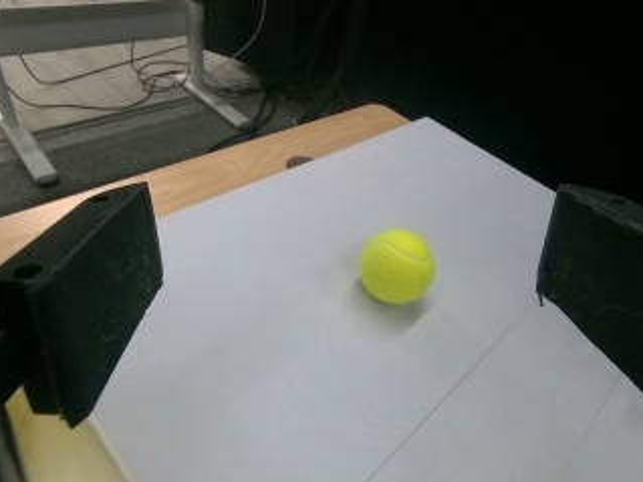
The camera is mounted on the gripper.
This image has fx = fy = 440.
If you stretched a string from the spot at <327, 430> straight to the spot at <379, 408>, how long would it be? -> 45 mm
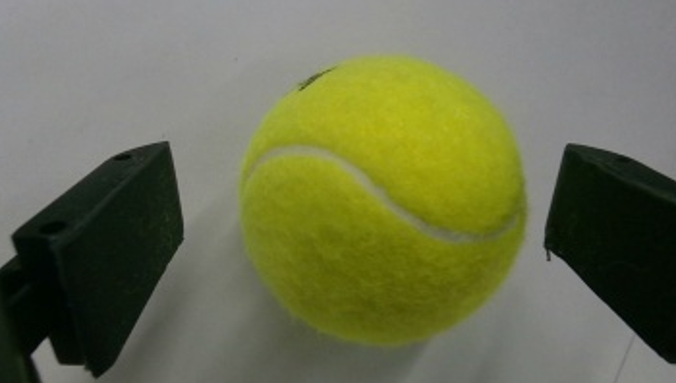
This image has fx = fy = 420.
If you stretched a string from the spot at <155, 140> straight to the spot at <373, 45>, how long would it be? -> 86 mm
